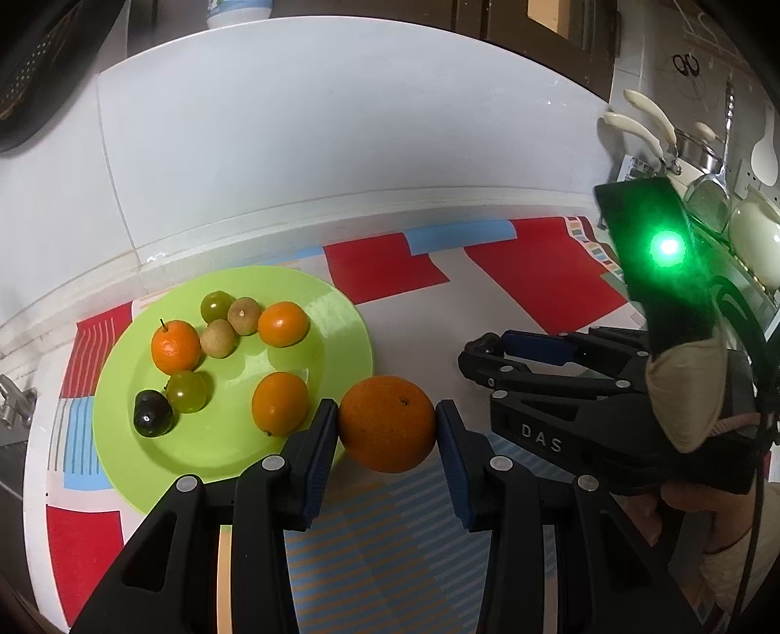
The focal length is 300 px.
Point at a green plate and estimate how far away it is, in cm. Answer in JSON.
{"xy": [218, 441], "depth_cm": 15.4}
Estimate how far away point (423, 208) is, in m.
0.305
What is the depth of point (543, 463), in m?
0.159
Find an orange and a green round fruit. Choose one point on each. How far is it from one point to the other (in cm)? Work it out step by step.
Orange: pixel (385, 414), depth ≈ 10.5 cm
Green round fruit: pixel (188, 388), depth ≈ 15.5 cm
Gap across the image ≈ 12.3 cm
Depth gap = 15.5 - 10.5 = 5.0 cm
Distance = √(gap across the image² + depth gap²) = √(12.3² + 5.0²) = 13.3 cm
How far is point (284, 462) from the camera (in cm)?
7.6
